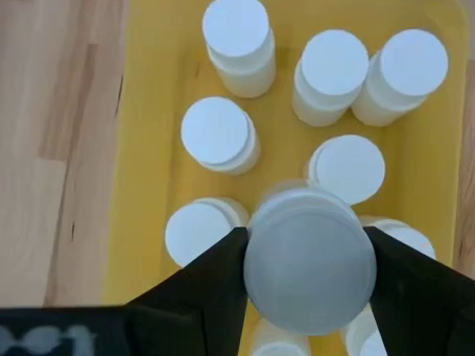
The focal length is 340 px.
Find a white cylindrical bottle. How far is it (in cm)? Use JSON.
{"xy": [408, 65], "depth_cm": 17.3}
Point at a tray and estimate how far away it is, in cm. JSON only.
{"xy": [172, 77], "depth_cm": 24.9}
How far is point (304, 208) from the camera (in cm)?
8.7
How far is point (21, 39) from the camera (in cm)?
25.2
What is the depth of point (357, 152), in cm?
17.3
